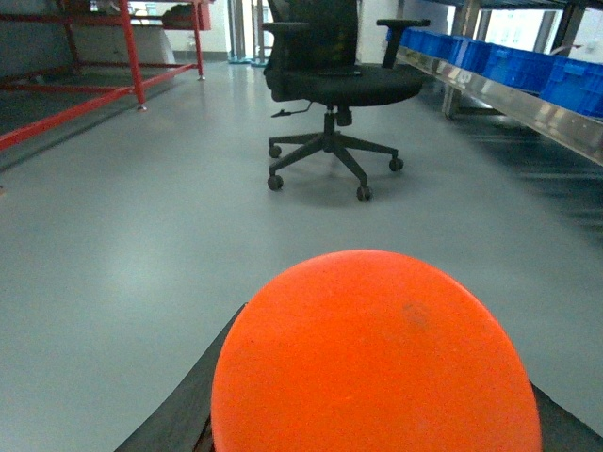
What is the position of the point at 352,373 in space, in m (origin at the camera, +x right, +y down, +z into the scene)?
(0.008, 0.025, 0.068)

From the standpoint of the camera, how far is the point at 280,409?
2.65 inches

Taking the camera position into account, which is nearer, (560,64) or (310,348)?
(310,348)

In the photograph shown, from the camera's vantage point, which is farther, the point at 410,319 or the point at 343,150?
the point at 343,150

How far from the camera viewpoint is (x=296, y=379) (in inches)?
2.71

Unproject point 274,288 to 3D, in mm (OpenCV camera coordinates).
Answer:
(-6, 10, 72)

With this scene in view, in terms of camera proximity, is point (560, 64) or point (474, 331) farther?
point (560, 64)

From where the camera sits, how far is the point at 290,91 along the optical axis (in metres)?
1.398

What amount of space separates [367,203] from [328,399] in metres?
1.439

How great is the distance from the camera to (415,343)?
0.220 ft

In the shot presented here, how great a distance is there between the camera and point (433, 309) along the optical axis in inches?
2.66

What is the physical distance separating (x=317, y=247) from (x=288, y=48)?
2.892ft

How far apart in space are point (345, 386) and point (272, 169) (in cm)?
152.8

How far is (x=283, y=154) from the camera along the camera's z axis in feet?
6.316

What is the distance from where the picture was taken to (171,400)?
3.01 inches

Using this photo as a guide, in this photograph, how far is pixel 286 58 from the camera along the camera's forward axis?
5.104ft

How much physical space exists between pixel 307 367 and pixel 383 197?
1507 millimetres

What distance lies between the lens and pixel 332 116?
1.653 m

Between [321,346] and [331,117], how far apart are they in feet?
5.497

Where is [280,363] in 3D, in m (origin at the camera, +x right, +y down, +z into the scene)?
(-0.005, 0.024, 0.070)
